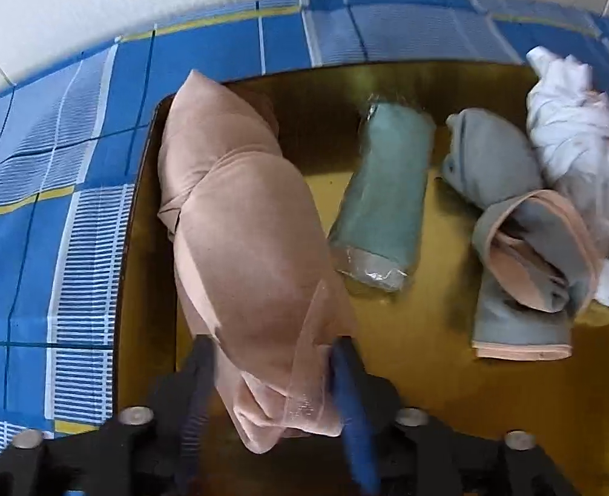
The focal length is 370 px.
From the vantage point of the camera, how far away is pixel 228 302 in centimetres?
14.0

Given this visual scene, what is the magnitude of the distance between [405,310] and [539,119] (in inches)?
5.03

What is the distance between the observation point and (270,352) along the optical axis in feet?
0.427

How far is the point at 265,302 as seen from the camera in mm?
139

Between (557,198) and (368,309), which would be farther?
(368,309)

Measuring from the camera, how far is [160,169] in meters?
0.180

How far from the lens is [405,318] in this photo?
0.183 meters

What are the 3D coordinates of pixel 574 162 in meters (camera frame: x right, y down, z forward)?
(0.135, -0.041, 0.147)

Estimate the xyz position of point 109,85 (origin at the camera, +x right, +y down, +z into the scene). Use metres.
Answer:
(-0.175, -0.149, 0.286)

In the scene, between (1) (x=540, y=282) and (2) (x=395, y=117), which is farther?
(2) (x=395, y=117)

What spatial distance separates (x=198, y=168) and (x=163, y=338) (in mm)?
84

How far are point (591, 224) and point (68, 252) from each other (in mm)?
306

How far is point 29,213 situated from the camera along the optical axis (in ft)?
0.784

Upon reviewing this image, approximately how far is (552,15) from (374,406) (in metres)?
0.441

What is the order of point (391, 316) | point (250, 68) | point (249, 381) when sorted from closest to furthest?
point (249, 381), point (391, 316), point (250, 68)

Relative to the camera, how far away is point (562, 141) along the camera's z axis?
0.154 metres

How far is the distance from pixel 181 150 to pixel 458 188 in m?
0.148

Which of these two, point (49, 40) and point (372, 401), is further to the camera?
point (49, 40)

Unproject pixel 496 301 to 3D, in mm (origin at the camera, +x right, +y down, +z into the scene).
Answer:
(89, 24, 157)

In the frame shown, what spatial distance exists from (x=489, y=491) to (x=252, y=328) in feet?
0.318

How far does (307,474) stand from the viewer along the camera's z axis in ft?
0.521

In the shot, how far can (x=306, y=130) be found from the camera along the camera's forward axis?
0.747 ft

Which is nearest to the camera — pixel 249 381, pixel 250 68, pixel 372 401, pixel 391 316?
pixel 372 401
